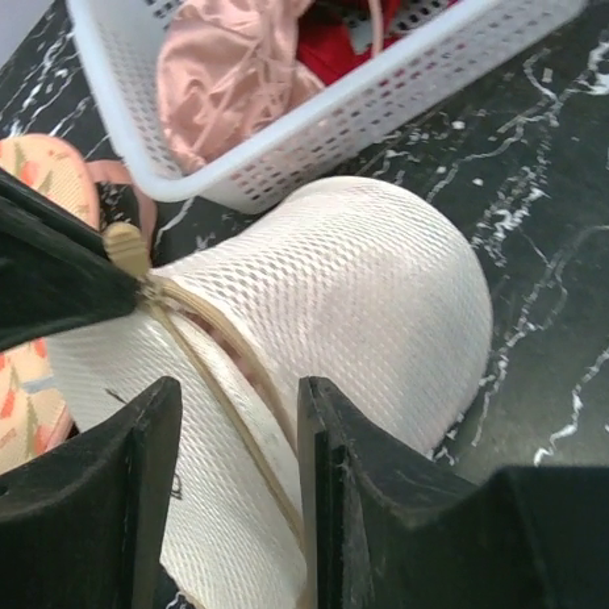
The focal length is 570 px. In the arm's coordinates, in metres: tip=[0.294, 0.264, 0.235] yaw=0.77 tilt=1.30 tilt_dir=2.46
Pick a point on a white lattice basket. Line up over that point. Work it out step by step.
White lattice basket: pixel (507, 32)
Where the gripper would land: (250, 395)
Gap right in the picture ~ 0.108 m
Gap up in the picture ~ 0.262 m
Picture right, in the arm's axes = (cos(yaw), sin(yaw)) = (cos(0.77), sin(0.77)) = (0.718, 0.696)
Picture up, in the arm's axes = (-sin(yaw), cos(yaw)) = (-0.696, 0.718)
Move = gap right * picture right + gap up * picture up = 0.108 * (0.718, 0.696) + 0.262 * (-0.696, 0.718) = (-0.105, 0.263) m
Goal = tip + move = (0.294, 0.264) + (-0.105, 0.263) = (0.189, 0.527) m
Distance to move = sqrt((-0.105)**2 + 0.263**2) = 0.283 m
Lined up before the move (within 0.02 m)? 0.283 >= 0.02, so no
